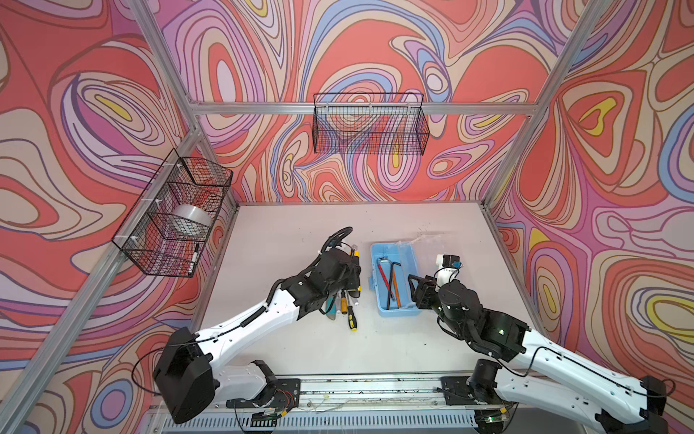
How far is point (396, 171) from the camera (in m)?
1.160
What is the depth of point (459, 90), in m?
0.908
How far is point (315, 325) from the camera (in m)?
0.879
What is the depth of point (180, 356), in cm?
45.6
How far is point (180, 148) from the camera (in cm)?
87.4
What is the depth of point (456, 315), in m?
0.528
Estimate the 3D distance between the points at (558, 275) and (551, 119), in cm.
51.3
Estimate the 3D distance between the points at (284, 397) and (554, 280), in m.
0.910
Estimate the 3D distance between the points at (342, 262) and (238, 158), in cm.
76.2
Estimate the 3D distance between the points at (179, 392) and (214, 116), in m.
0.883
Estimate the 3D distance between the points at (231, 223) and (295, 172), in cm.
38.4
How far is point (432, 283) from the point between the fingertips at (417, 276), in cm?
9.2
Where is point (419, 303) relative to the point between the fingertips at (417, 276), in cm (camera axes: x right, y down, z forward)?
-2.1, 4.7, -9.6
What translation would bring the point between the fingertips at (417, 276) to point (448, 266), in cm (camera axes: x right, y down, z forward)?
4.2, -4.6, -11.8
